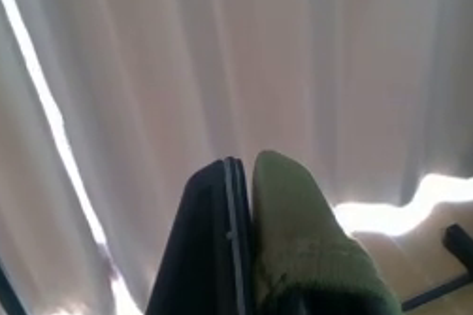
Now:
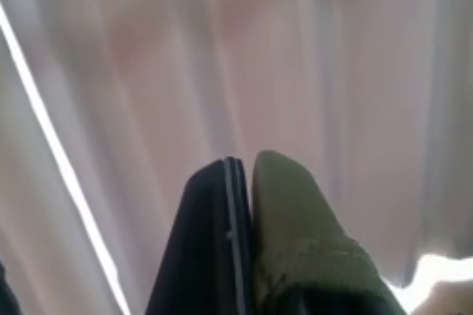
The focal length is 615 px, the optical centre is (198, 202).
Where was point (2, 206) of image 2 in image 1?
out of view
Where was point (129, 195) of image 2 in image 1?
[81, 31]
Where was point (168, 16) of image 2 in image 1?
out of view
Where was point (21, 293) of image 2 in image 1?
out of view
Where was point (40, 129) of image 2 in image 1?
out of view
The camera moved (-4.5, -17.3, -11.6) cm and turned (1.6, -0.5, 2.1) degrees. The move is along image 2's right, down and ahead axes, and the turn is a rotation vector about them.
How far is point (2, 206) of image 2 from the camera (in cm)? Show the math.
Same point in image 1: out of view, so can't triangulate
Depth by eye ≈ 82.8 cm
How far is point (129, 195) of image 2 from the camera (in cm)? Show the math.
Same point in image 1: (81, 31)
Lens distortion: small
Corrected for the turn = (81, 31) rotated by (-1.6, 0.5, -2.1) degrees = (82, 54)
Shift in y = 54 − 195 = -141 px
Pixels from centre = 54 − 202 = -148 px
Depth = (focal length × move down − pixels from centre × move ahead) ÷ shift = (615 × (-17.3) − (-148) × (-11.6)) ÷ (-141) = (-10639.5 − 1716.8) ÷ (-141) = -12356.3 ÷ (-141) = 87.6 cm
